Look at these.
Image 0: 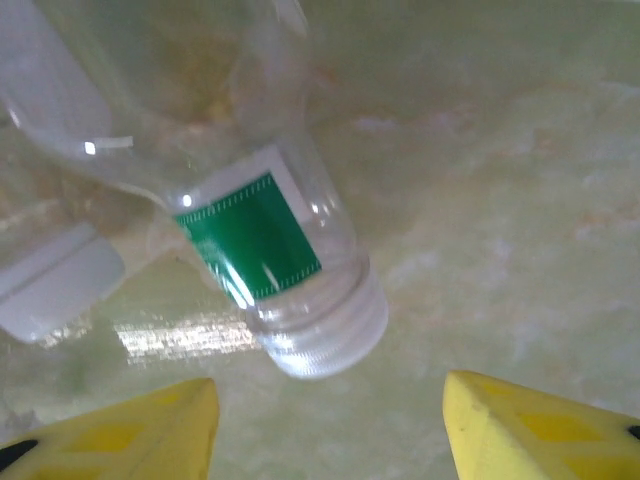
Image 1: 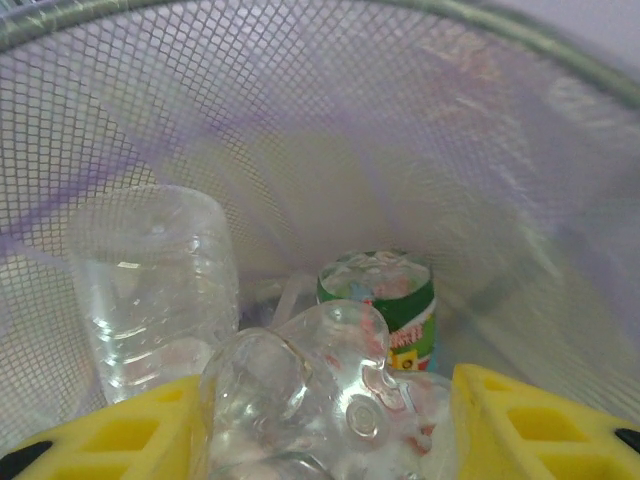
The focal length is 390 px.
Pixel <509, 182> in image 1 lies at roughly 5.0 inches from the camera.
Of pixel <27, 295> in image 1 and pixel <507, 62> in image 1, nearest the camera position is pixel <507, 62> in image 1.
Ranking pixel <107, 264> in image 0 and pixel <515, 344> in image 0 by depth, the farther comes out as pixel <515, 344> in image 0.
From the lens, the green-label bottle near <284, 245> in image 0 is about 3.5 inches away.
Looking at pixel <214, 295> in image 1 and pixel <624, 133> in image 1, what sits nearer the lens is pixel <624, 133> in image 1.
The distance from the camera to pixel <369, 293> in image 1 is 7.2 inches.
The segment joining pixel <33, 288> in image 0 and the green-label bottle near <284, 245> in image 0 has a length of 2.4 inches.
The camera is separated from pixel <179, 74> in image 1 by 5.3 inches.
